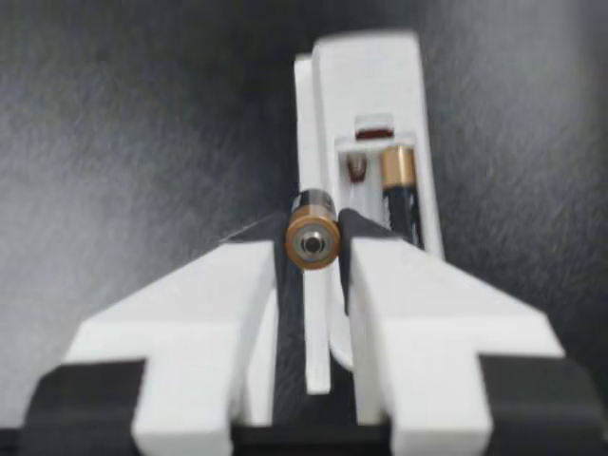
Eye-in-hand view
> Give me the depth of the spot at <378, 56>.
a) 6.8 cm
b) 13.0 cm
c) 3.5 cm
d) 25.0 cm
d
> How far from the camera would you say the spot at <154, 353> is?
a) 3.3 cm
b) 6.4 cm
b
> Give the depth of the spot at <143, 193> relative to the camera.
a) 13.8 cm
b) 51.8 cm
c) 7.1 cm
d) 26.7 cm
d
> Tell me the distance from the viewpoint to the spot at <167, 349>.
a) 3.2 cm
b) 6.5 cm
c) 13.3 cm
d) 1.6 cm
b
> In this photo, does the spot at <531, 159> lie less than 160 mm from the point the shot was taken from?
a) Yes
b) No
b
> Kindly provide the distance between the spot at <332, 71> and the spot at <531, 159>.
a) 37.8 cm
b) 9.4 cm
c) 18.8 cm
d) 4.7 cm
b
